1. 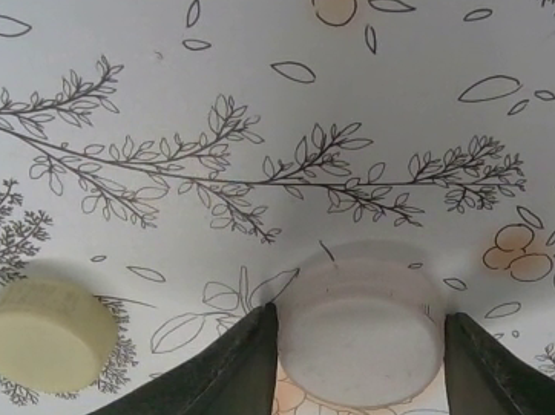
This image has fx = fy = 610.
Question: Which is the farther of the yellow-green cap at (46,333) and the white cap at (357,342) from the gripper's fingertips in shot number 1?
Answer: the yellow-green cap

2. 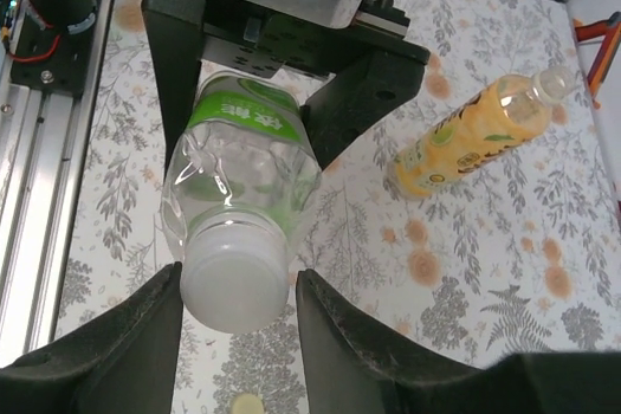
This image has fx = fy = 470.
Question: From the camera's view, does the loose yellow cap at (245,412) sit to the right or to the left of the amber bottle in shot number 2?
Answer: left

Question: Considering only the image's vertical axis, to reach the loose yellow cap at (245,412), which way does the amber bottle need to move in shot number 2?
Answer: down

